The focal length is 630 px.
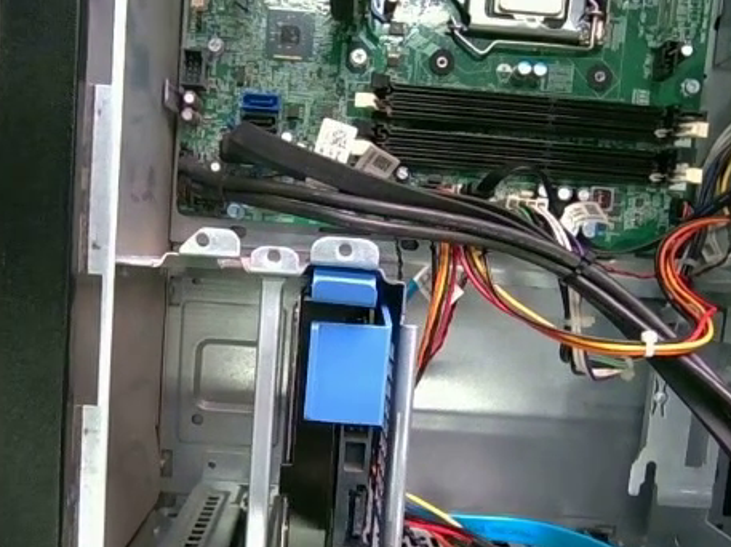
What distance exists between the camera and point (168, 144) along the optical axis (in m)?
0.292

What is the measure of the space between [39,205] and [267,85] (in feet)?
0.580

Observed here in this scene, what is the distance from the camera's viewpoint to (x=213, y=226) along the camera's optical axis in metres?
0.309

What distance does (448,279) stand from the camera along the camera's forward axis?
0.833ft

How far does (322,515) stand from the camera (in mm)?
167

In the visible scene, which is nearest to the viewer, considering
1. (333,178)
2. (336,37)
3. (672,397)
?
(333,178)

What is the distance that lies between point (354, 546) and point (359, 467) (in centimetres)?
2.2

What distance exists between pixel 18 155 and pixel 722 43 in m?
0.320

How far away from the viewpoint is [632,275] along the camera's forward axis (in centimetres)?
31.7

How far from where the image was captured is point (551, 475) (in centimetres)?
33.1

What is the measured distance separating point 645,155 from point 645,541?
19.5cm

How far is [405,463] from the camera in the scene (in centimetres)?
17.7

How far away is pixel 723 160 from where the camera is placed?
1.011 feet

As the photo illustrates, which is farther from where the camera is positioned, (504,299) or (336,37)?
(336,37)

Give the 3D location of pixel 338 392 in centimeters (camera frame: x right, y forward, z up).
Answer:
(-0.7, 16.4, -3.1)

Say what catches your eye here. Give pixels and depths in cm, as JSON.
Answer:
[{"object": "small white tag", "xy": [336, 135], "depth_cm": 23.5}, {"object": "motherboard", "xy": [491, 29], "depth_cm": 30.6}]

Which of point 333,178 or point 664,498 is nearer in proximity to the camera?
point 333,178

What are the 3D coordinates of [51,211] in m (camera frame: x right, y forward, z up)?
(-0.072, 0.142, 0.014)
